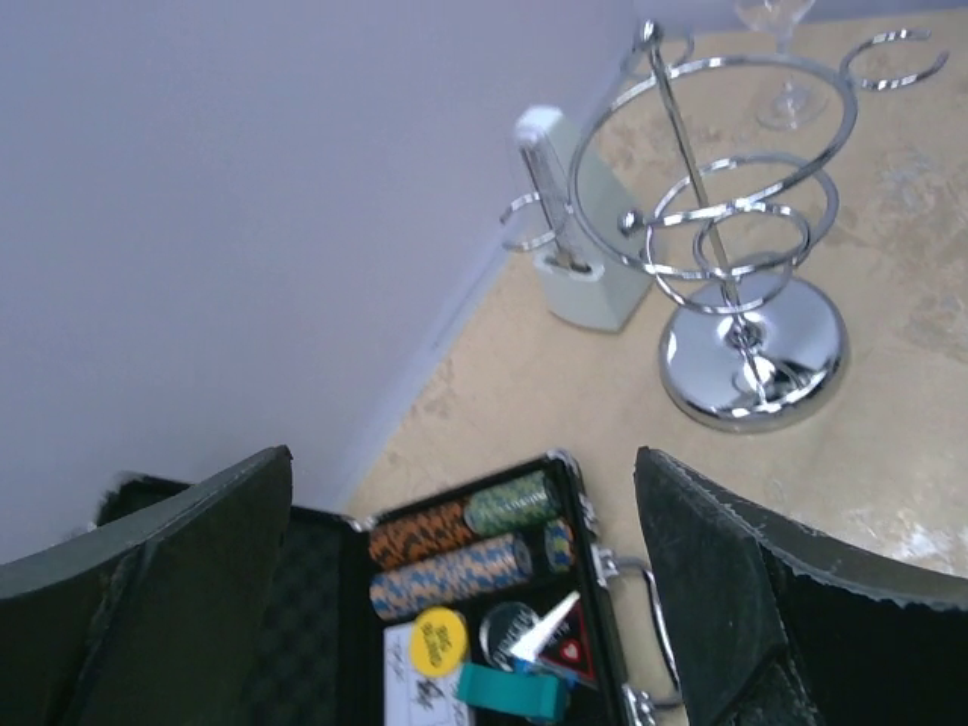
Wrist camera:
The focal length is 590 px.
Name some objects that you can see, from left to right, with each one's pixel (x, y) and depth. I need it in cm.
1. black poker case: [318, 657], 47.1 cm
2. poker chip stack: [416, 537], 50.3 cm
3. yellow round disc: [439, 642], 45.6 cm
4. poker chip stack: [504, 561], 45.2 cm
5. poker chip stack: [530, 499], 47.1 cm
6. chrome wire holder: [750, 345], 47.1 cm

